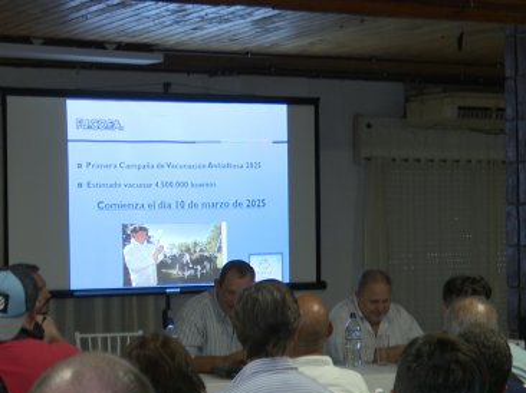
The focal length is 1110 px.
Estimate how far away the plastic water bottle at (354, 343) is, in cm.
560.2
